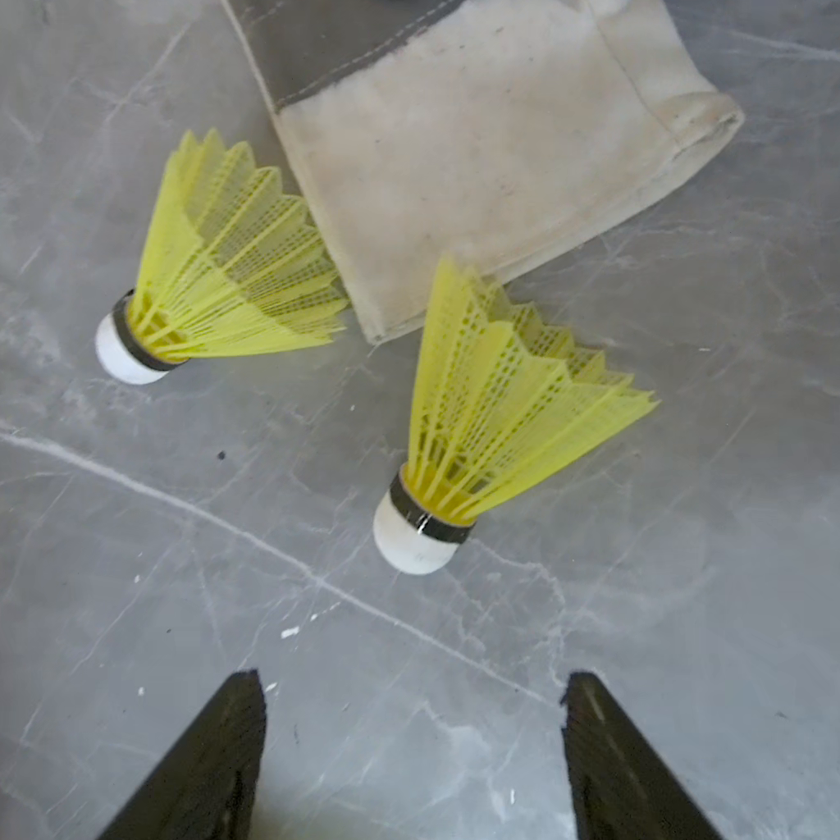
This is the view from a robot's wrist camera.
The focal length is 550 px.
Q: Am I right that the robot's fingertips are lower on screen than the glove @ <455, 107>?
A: Yes.
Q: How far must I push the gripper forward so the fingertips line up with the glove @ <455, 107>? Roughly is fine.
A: About 143 millimeters.
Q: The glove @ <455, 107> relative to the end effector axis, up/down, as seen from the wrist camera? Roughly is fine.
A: Approximately 84 millimeters up.
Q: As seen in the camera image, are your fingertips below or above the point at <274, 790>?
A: The fingertips appear above the point at <274, 790> in the camera image.
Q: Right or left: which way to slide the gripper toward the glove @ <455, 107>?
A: right
